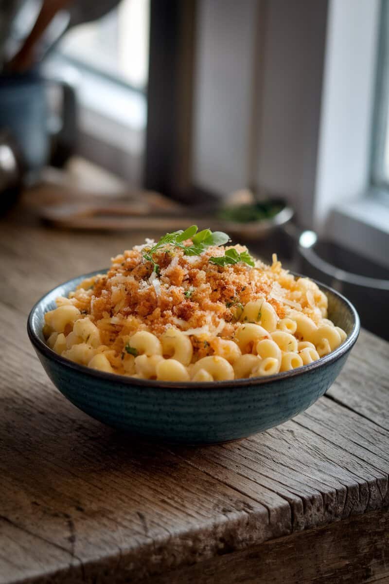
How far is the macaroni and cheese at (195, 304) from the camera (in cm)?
81.1
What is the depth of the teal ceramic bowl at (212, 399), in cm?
77.6
